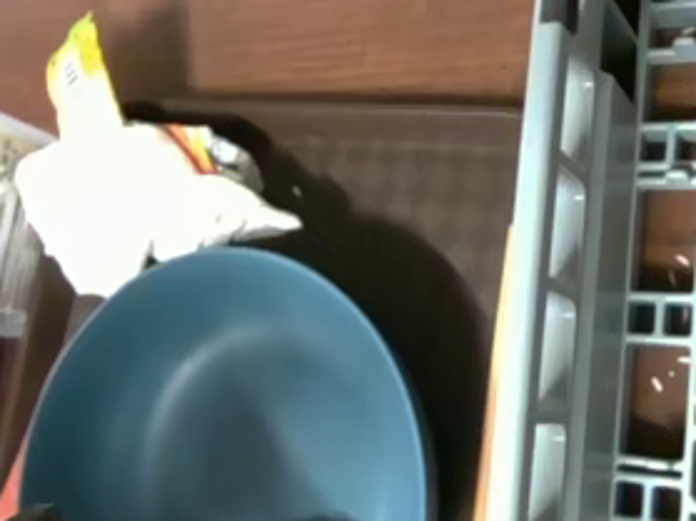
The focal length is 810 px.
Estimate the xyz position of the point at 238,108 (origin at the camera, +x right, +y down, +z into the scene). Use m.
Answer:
(-0.053, -0.077, 0.427)

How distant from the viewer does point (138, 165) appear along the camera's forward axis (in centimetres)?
40.2

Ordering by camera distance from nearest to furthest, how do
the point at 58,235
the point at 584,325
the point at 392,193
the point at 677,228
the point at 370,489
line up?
the point at 584,325
the point at 677,228
the point at 370,489
the point at 392,193
the point at 58,235

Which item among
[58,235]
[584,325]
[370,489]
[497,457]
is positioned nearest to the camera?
[497,457]

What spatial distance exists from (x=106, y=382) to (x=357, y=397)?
0.121 metres

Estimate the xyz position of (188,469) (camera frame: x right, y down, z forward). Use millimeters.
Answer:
(-73, 99, 400)

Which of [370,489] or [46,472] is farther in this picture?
[46,472]

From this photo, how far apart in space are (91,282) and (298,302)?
135mm

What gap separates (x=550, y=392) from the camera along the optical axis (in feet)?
0.816

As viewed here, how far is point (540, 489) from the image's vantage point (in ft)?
0.763

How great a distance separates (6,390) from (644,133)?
0.368m

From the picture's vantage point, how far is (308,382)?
372 millimetres

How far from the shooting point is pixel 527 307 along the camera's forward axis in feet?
0.740

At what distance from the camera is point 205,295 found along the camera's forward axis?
1.230 ft

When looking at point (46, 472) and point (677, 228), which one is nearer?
point (677, 228)

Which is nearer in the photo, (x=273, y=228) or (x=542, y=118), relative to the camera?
(x=542, y=118)

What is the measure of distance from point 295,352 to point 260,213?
0.212ft

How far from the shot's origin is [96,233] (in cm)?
42.3

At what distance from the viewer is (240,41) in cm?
44.6

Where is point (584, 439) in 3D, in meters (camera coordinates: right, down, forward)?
(0.078, 0.059, 0.255)

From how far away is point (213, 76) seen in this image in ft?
1.478

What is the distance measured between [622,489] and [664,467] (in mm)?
19

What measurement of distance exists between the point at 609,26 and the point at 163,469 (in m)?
0.288
